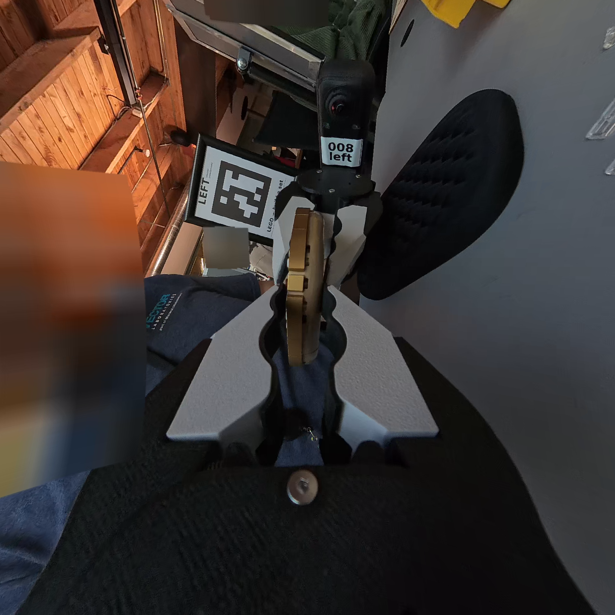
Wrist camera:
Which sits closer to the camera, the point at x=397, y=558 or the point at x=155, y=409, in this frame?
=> point at x=397, y=558
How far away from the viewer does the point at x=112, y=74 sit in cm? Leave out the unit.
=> 366.6
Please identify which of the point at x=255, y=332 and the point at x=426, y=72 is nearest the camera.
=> point at x=255, y=332
